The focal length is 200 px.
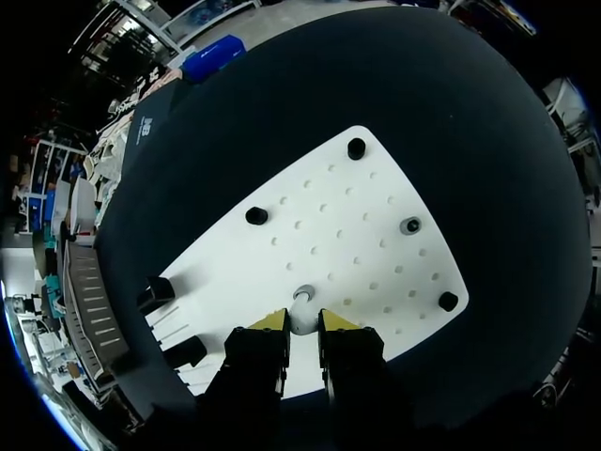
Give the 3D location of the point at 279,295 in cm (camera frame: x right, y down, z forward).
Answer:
(-1.8, 4.1, 13.3)

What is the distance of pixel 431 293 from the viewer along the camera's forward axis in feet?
0.366

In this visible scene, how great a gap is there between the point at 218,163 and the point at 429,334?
0.221 meters

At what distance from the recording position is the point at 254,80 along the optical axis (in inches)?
6.04

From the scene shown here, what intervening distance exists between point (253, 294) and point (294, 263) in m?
0.040

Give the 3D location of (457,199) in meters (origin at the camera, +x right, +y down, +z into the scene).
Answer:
(0.115, -0.027, 0.114)

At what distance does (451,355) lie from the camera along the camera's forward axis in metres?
0.109

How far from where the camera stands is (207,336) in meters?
0.147

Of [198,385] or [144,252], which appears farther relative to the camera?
[144,252]

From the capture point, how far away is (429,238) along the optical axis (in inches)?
4.45

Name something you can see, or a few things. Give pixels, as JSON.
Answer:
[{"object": "tiny white earbud", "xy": [302, 311]}]

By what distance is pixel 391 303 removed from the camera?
11.7cm

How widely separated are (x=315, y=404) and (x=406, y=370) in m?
0.087

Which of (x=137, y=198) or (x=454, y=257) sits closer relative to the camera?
(x=454, y=257)

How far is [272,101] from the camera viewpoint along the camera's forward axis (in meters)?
0.147

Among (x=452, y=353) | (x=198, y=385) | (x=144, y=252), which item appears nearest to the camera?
(x=452, y=353)

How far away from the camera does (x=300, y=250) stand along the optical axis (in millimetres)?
130

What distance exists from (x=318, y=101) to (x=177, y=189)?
0.157m
